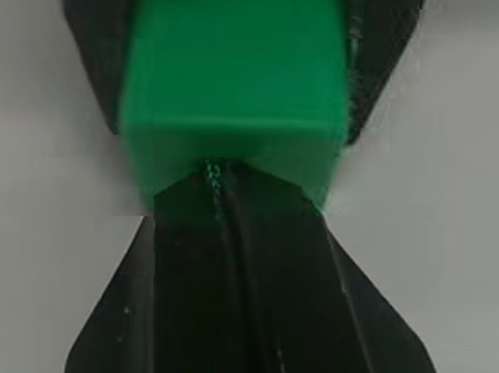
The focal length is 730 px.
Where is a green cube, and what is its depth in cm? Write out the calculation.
Location: (231, 63)
Endpoints: (124, 77), (348, 77)
Size in the image = 348 - 124 = 224 px
True size ~ 2.8 cm
Distance from the camera = focal length * true size / size in the image = 730 * 2.8 / 224 = 9.1 cm
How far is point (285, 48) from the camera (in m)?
0.09
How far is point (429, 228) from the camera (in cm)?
10.6
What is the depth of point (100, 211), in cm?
11.3
